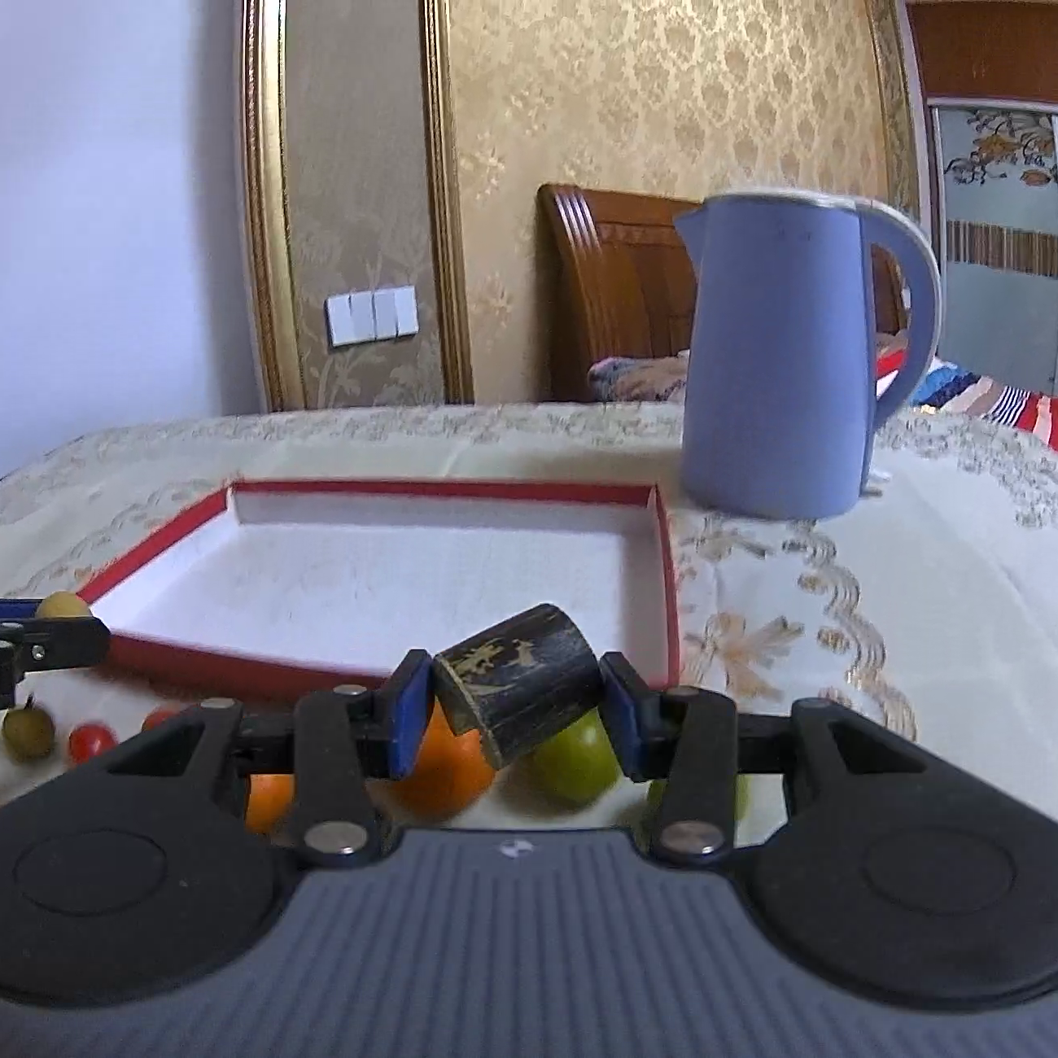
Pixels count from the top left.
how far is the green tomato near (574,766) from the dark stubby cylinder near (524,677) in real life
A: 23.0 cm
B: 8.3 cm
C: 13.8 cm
B
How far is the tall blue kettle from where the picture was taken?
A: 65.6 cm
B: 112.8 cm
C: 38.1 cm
C
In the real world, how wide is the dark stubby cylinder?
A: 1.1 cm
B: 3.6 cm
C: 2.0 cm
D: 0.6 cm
B
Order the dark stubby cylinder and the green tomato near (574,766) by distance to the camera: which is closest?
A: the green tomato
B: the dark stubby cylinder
B
